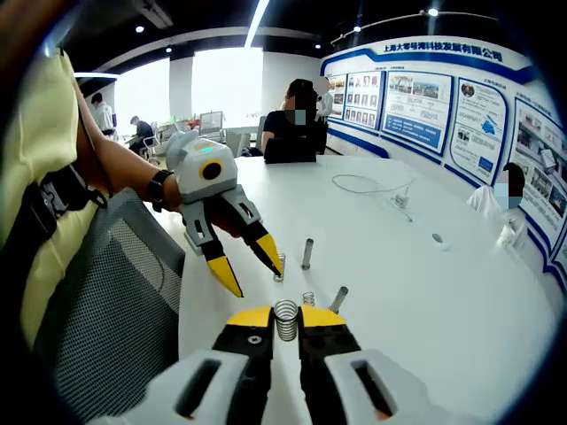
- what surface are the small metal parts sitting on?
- a white table
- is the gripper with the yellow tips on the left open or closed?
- open
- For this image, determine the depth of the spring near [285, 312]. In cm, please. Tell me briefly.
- About 11.2 cm.
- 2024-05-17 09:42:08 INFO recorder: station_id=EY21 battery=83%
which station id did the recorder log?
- EY21
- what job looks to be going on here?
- Someone is using hand-held grippers to pick up and handle small metal springs.
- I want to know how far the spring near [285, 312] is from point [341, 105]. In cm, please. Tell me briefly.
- Around 422.1 cm.
